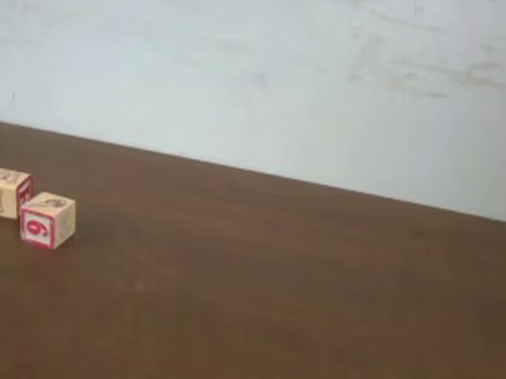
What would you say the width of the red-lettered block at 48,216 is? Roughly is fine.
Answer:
41 millimetres
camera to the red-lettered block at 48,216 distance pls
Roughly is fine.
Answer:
446 millimetres
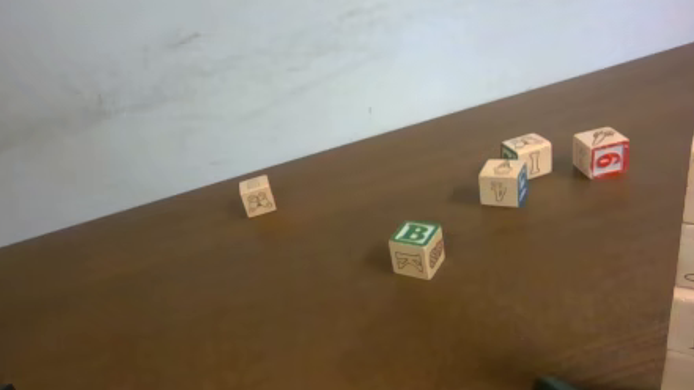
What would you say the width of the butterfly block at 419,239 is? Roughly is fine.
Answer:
41 millimetres
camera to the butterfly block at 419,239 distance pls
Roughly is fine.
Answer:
373 millimetres
